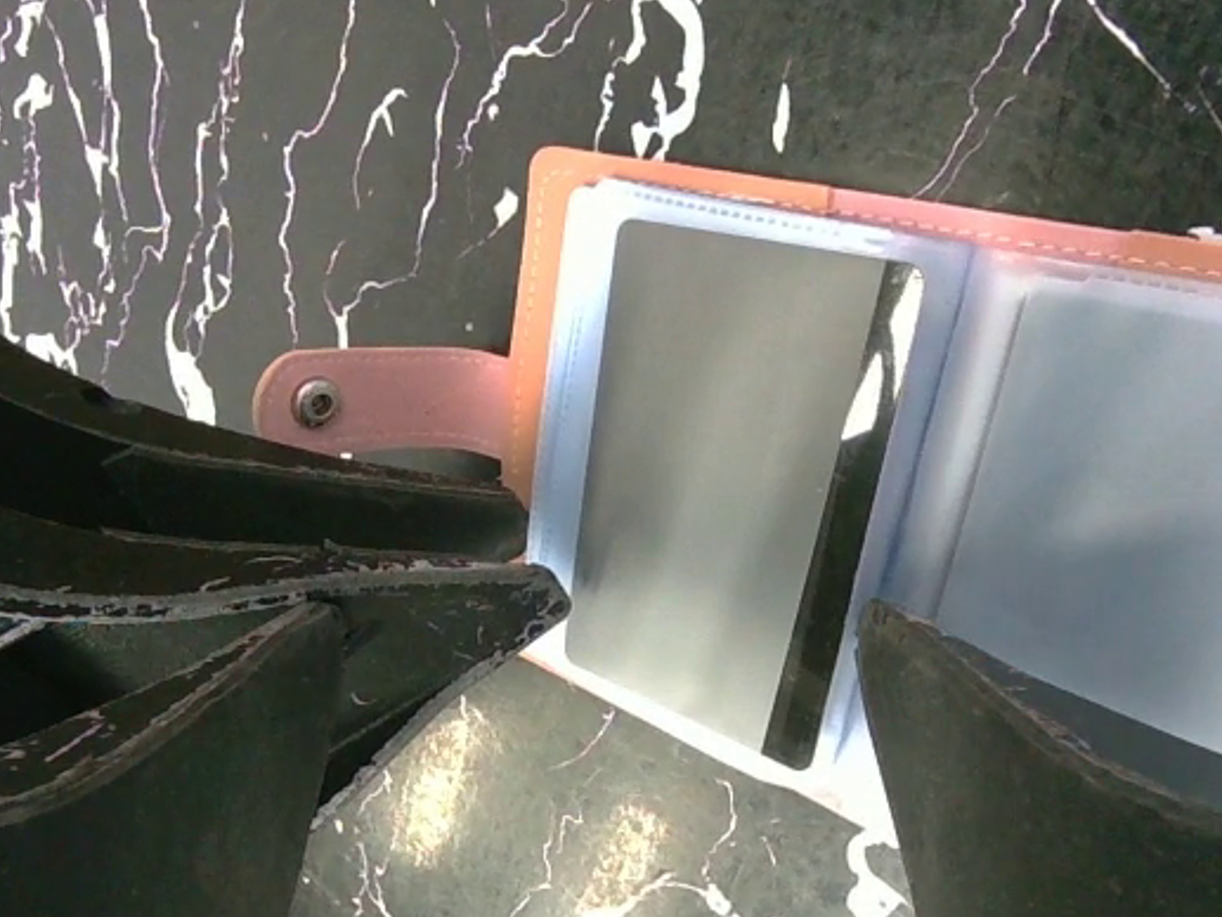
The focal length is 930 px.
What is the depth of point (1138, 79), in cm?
12.3
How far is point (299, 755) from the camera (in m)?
0.128
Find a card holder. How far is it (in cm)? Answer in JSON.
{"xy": [1067, 506], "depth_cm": 13.1}
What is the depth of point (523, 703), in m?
0.209
